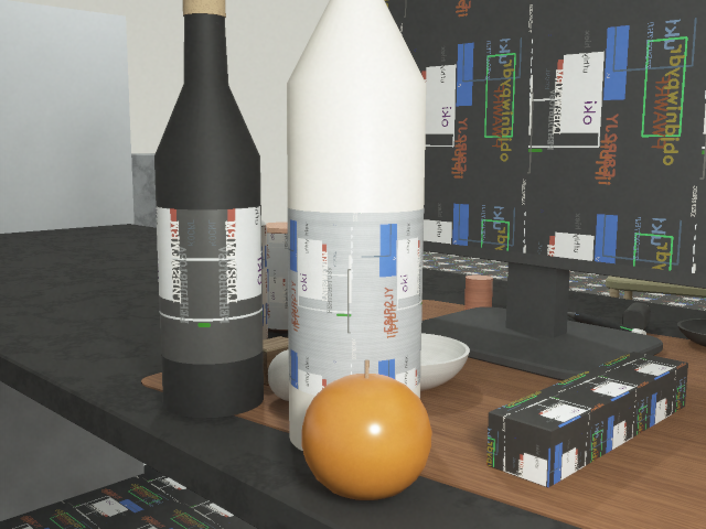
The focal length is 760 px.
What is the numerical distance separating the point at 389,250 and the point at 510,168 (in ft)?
1.065

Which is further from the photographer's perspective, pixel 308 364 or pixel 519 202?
pixel 519 202

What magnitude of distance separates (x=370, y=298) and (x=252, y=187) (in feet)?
0.456

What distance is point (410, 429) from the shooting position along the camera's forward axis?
401 mm

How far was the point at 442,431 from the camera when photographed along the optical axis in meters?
0.521

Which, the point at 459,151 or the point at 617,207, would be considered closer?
the point at 617,207

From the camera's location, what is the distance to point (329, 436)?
39.8cm

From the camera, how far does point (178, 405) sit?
0.548 m

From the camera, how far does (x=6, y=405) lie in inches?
67.16

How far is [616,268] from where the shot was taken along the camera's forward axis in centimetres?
67.3

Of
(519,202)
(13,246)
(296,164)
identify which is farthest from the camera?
(13,246)

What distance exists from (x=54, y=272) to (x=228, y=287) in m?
0.727

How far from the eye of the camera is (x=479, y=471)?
457 mm

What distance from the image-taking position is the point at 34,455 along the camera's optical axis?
1.767 metres

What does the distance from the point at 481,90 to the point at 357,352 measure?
391 millimetres

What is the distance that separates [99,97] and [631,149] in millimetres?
1436

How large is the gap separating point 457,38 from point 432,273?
469mm

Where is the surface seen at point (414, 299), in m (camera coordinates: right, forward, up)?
(0.039, 0.475, -0.022)

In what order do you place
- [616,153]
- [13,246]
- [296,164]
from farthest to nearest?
[13,246]
[616,153]
[296,164]

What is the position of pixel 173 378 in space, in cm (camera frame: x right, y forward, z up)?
(-13.0, 54.7, -8.3)

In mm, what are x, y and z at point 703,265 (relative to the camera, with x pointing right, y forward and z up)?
(286, 618, 0)

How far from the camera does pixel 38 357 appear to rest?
0.700 metres
